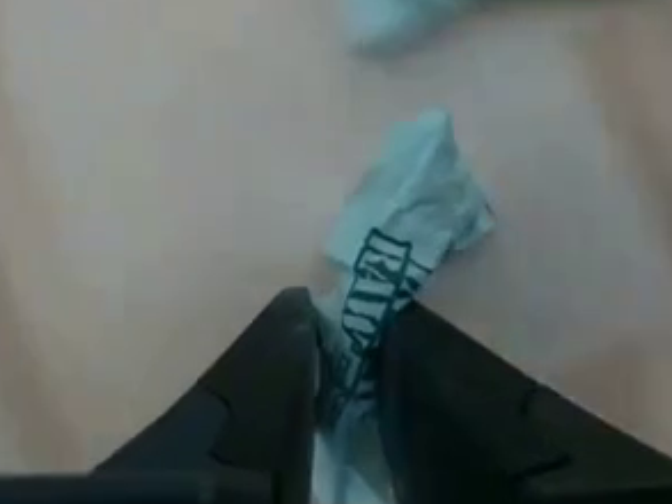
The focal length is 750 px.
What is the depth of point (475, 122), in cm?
12.0
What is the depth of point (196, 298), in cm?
11.5
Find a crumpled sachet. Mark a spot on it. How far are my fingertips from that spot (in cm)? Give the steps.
Where the fingertips would meet: pixel (346, 324), depth ~ 11.0 cm
Crumpled sachet: pixel (356, 319), depth ~ 9.9 cm
Forward = object depth - fingertip depth = 9.9 - 11.0 = -1.1 cm
Right of the fingertips ~ 0.0 cm
Down from the fingertips ~ -0.2 cm
Straight-line distance = sqrt(forward**2 + right**2 + down**2) = sqrt((-1.1)**2 + 0.0**2 + (-0.2)**2) = 1.1 cm
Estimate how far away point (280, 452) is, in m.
0.06
